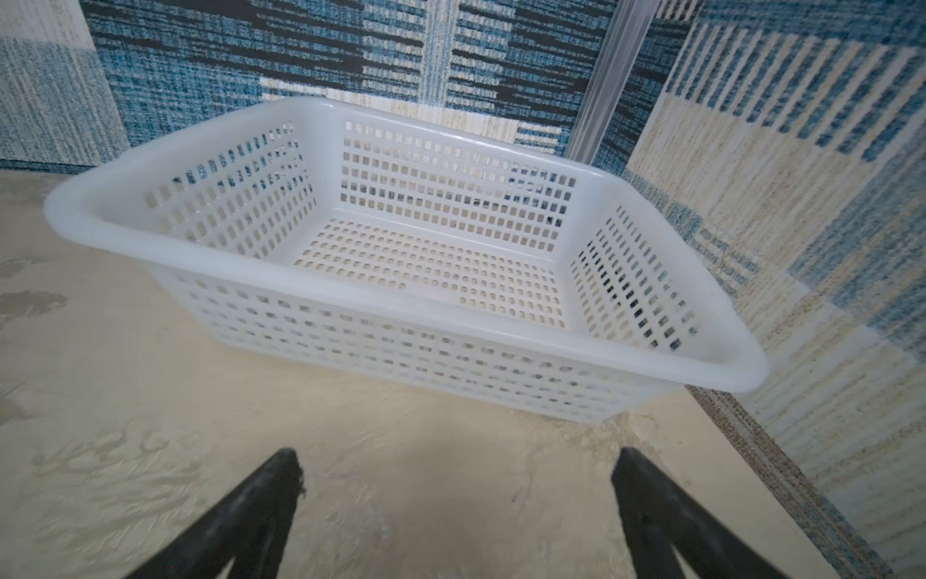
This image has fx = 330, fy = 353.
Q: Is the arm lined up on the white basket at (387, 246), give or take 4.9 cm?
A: no
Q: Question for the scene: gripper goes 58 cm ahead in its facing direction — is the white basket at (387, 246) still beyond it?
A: no
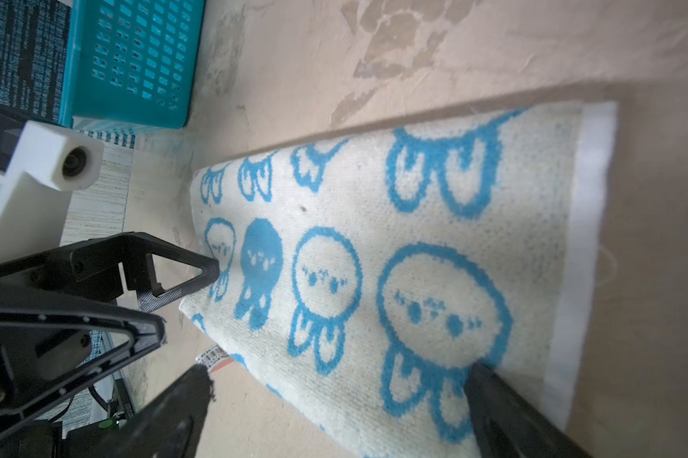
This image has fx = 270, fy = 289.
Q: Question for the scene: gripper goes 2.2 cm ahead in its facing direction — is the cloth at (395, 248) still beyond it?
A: yes
